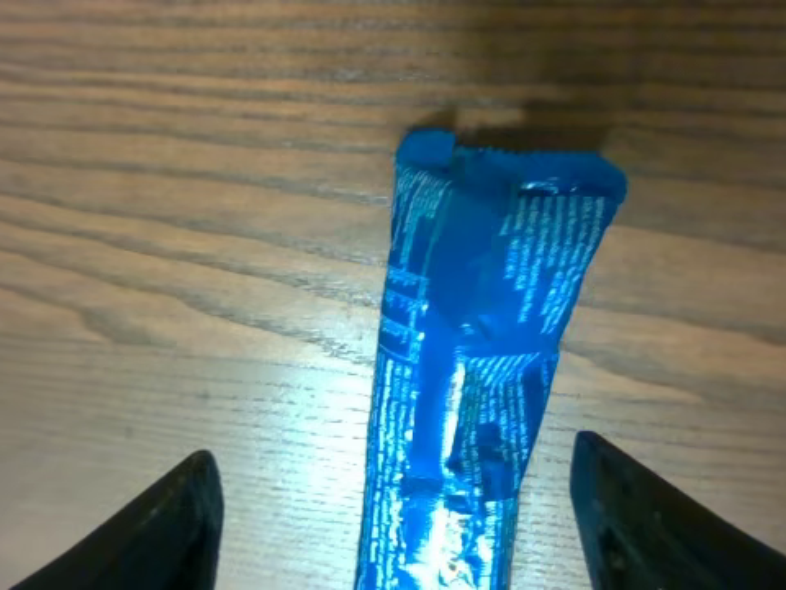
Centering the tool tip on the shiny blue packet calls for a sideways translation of 27 millimeters right.
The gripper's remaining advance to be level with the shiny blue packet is 42 millimeters.
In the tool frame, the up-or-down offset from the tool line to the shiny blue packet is 38 millimeters up.
